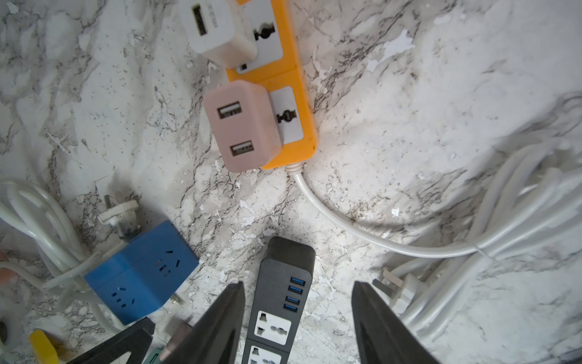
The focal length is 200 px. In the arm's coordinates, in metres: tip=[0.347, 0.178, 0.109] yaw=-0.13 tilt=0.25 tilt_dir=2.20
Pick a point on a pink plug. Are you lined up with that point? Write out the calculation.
Pink plug: at (243, 126)
Going straight down, the gripper lands at: (312, 206)
Gap right in the image ≈ -0.030 m
Gap up in the image ≈ 0.072 m
Image right, in the arm's axes = (cos(yaw), sin(yaw)) = (cos(-0.13), sin(-0.13)) = (0.992, -0.130)
Image up, in the arm's axes = (-sin(yaw), cos(yaw)) = (0.130, 0.992)
Move = gap right * image right + gap up * image up = -0.030 * (0.992, -0.130) + 0.072 * (0.130, 0.992) = (-0.020, 0.075) m
Goal = tip + move = (0.347, 0.178) + (-0.020, 0.075) = (0.327, 0.253) m
Length of the move = sqrt((-0.020)^2 + 0.075^2) = 0.078 m
Lined up (within 0.02 m)? 0.078 >= 0.02, so no
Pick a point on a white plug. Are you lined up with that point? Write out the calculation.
White plug: at (217, 28)
Going straight down, the gripper lands at: (312, 206)
Gap right in the image ≈ -0.043 m
Gap up in the image ≈ 0.114 m
Image right, in the arm's axes = (cos(yaw), sin(yaw)) = (cos(-0.13), sin(-0.13)) = (0.992, -0.130)
Image up, in the arm's axes = (-sin(yaw), cos(yaw)) = (0.130, 0.992)
Move = gap right * image right + gap up * image up = -0.043 * (0.992, -0.130) + 0.114 * (0.130, 0.992) = (-0.028, 0.119) m
Goal = tip + move = (0.347, 0.178) + (-0.028, 0.119) = (0.319, 0.297) m
Length of the move = sqrt((-0.028)^2 + 0.119^2) = 0.122 m
Lined up (within 0.02 m)? 0.122 >= 0.02, so no
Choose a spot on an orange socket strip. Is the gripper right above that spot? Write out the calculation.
Orange socket strip: at (292, 81)
Going straight down, the gripper lands at: (312, 206)
Gap right in the image ≈ -0.013 m
Gap up in the image ≈ 0.096 m
Image right, in the arm's axes = (cos(yaw), sin(yaw)) = (cos(-0.13), sin(-0.13)) = (0.992, -0.130)
Image up, in the arm's axes = (-sin(yaw), cos(yaw)) = (0.130, 0.992)
Move = gap right * image right + gap up * image up = -0.013 * (0.992, -0.130) + 0.096 * (0.130, 0.992) = (0.000, 0.097) m
Goal = tip + move = (0.347, 0.178) + (0.000, 0.097) = (0.347, 0.275) m
Length of the move = sqrt(0.000^2 + 0.097^2) = 0.097 m
Lined up (within 0.02 m)? 0.097 >= 0.02, so no
